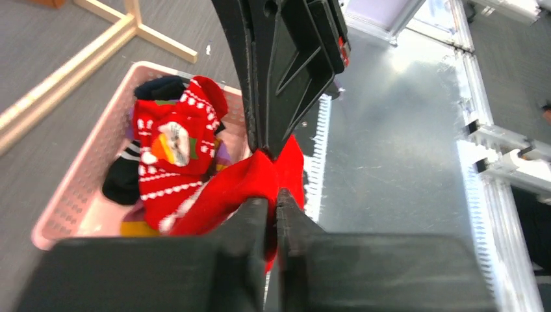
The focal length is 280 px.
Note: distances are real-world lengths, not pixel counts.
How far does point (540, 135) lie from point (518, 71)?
805 millimetres

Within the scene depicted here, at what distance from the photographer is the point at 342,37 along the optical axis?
0.605 ft

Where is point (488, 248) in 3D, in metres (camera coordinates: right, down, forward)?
(0.433, 0.184, 0.563)

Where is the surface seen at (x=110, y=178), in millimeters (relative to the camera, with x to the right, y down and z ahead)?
(-238, 30, 401)

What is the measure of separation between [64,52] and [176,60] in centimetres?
19.4

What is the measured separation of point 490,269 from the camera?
0.54m

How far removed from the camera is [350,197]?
0.53 metres

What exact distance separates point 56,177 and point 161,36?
32.4 centimetres

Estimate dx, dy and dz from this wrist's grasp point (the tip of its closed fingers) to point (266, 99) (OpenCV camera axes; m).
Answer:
(-0.003, -0.049, 0.004)

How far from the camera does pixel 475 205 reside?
0.60 m

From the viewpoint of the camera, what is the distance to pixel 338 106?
0.63 metres

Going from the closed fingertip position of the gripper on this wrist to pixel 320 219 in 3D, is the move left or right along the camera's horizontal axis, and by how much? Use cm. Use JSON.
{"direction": "right", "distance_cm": 8.2}

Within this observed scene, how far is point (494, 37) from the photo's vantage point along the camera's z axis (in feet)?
9.65

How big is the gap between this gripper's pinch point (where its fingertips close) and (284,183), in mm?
18

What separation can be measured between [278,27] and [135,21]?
0.51m

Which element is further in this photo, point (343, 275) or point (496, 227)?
point (496, 227)

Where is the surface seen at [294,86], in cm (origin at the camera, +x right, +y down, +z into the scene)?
(1.2, -4.4, 17.5)

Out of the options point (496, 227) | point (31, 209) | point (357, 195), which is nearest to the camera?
point (31, 209)

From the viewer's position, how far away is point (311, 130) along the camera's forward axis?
573mm

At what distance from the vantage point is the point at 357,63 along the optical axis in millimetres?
715

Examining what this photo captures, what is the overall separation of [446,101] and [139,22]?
2.486ft

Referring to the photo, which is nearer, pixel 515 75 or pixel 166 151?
pixel 166 151

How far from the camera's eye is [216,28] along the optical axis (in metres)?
0.64

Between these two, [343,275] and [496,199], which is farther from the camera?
[496,199]

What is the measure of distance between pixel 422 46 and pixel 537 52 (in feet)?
11.19

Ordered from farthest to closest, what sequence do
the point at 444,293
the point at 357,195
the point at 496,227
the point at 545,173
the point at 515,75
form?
the point at 515,75
the point at 545,173
the point at 496,227
the point at 357,195
the point at 444,293

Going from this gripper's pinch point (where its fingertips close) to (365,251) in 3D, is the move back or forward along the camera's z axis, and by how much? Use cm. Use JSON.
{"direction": "back", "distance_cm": 11.6}
